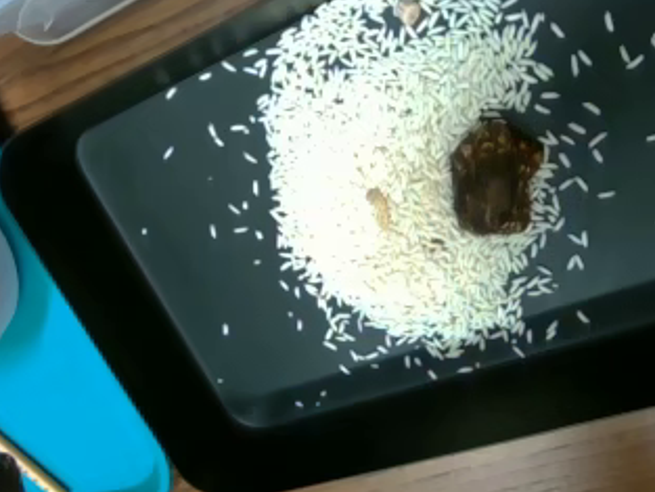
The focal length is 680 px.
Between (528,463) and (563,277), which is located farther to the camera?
(528,463)

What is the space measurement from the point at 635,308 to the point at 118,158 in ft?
0.746

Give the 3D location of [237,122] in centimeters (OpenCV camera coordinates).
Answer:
(-3.7, -5.1, 27.9)

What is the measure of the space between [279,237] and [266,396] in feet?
0.288

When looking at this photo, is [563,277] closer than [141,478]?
Yes

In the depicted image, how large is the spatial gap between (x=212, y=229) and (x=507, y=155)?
13.3cm

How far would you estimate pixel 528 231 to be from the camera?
267mm

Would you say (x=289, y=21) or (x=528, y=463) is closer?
(x=289, y=21)

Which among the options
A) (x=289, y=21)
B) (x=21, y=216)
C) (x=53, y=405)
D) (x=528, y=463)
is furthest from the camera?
(x=53, y=405)

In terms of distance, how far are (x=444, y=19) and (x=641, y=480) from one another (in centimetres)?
22.3

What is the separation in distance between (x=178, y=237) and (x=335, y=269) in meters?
0.074

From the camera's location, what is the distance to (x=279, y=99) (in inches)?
10.68

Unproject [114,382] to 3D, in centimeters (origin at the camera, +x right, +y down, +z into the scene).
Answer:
(-11.1, 7.1, 35.6)

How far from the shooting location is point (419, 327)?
0.978 feet

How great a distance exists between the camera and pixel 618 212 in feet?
0.841

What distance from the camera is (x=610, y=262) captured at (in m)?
0.265

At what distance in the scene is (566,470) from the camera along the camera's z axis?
1.027 feet

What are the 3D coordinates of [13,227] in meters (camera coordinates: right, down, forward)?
(-0.151, -0.009, 0.330)

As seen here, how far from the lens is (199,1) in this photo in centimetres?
26.6

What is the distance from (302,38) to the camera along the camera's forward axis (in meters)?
0.259

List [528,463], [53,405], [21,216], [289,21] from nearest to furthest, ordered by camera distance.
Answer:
[289,21] < [21,216] < [528,463] < [53,405]

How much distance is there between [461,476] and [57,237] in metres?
0.218

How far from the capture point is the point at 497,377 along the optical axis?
296 mm
